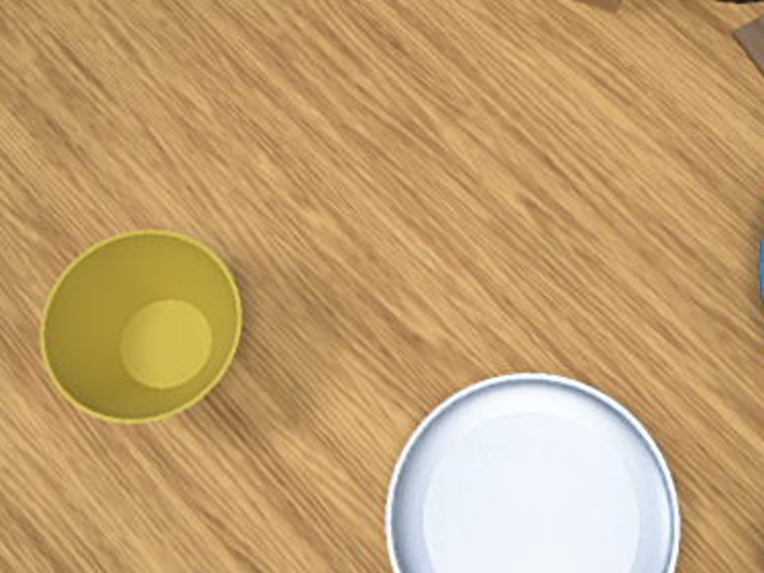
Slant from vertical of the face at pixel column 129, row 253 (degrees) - 27 deg
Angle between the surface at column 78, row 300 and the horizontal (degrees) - 62 deg
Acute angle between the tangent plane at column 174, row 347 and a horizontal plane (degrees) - 0 deg
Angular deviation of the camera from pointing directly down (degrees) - 18 deg
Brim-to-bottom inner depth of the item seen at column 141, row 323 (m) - 0.038m
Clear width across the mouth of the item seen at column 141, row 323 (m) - 0.088m
